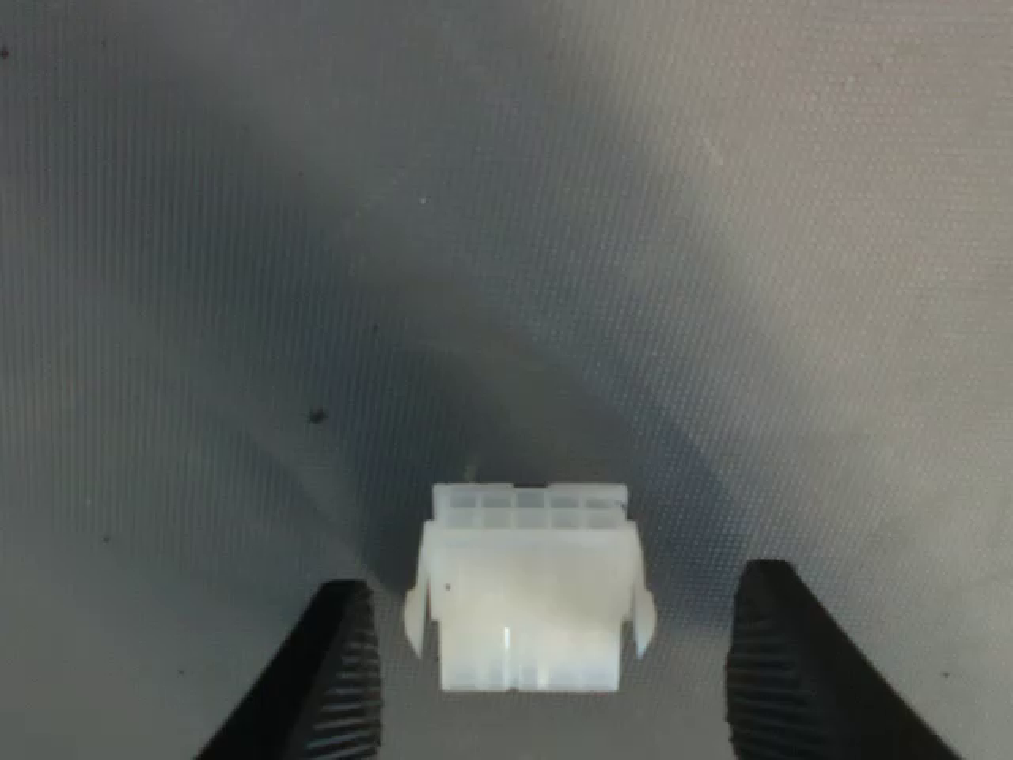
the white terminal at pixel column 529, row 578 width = 0.027 m
